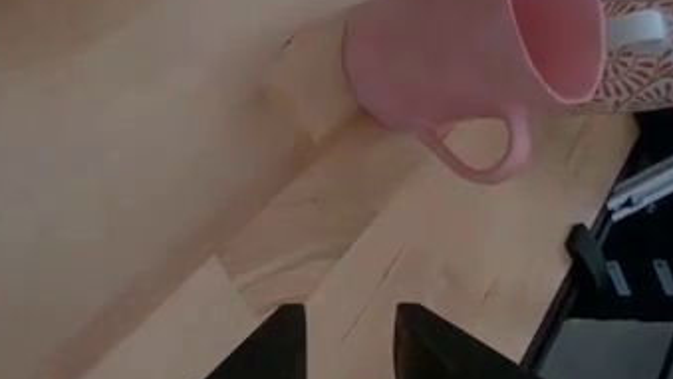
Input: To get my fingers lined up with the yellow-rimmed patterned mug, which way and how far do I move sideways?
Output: 8.3 inches right
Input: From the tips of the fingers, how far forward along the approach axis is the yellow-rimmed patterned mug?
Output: 11.5 inches
